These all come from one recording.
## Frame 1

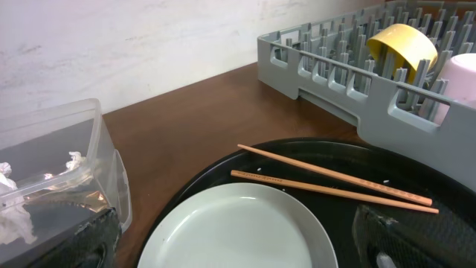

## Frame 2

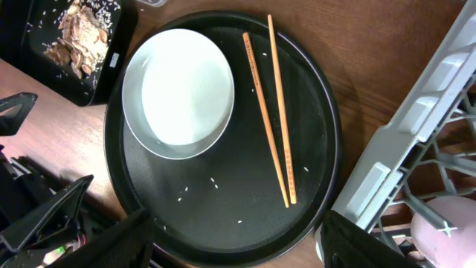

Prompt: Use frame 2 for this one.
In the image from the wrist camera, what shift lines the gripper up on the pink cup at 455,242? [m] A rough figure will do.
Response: Go 0.18 m to the right and 0.09 m down.

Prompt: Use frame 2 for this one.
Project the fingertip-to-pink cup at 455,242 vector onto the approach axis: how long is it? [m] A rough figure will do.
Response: Approx. 0.07 m.

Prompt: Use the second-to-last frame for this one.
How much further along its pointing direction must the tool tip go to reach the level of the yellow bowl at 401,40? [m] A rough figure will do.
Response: Approximately 0.35 m.

